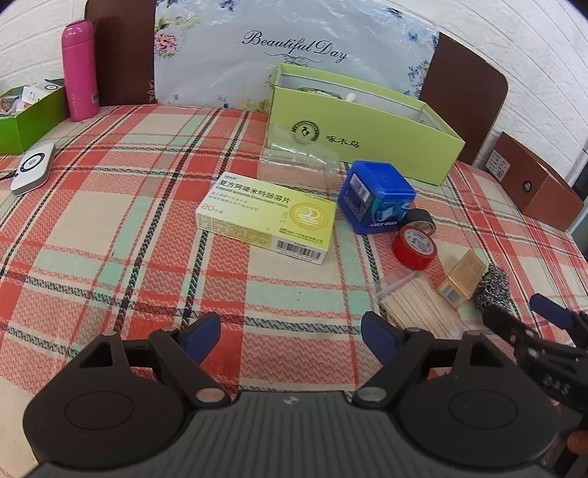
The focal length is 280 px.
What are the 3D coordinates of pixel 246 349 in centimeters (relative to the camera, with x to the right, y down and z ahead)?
(-2.9, 6.7, 17.3)

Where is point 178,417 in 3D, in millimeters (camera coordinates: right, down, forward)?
(-24, 37, 48)

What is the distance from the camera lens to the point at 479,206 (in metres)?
0.39

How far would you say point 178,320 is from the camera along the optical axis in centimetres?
17.5

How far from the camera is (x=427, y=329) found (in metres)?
0.20

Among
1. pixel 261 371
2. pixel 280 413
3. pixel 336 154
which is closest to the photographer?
pixel 280 413

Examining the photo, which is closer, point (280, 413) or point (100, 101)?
point (280, 413)

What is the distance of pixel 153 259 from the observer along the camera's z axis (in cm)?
20.4

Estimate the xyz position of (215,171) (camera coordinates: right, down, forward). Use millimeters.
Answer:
(-84, -87, 291)

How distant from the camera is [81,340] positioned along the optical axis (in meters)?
0.14

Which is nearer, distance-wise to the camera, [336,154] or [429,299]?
[429,299]

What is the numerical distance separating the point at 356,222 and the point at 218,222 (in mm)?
132

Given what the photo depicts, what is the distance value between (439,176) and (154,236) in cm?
39.1

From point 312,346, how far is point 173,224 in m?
0.16

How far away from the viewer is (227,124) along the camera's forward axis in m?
0.37

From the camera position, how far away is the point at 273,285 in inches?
8.36

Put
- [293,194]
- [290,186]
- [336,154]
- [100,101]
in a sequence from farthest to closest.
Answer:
[100,101]
[336,154]
[290,186]
[293,194]

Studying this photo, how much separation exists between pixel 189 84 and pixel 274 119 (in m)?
0.22

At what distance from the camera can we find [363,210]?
0.820 ft

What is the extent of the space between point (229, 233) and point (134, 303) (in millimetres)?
99

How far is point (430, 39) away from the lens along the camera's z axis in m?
0.32

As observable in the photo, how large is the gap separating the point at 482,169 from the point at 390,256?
1.688ft

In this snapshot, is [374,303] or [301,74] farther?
[301,74]
